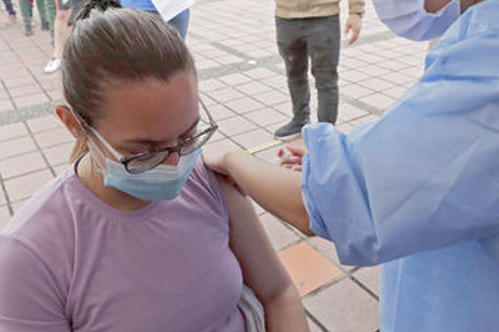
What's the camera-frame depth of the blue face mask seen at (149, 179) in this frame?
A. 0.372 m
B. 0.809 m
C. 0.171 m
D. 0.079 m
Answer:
B
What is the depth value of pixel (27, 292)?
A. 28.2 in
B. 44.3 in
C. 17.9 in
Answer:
A
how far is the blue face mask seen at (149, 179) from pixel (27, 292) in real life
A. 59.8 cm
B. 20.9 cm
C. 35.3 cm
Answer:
B
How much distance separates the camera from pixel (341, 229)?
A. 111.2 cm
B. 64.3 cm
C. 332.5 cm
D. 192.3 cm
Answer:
B
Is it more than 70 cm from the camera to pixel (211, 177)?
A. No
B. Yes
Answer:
B
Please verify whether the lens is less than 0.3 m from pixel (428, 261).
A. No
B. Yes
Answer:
A
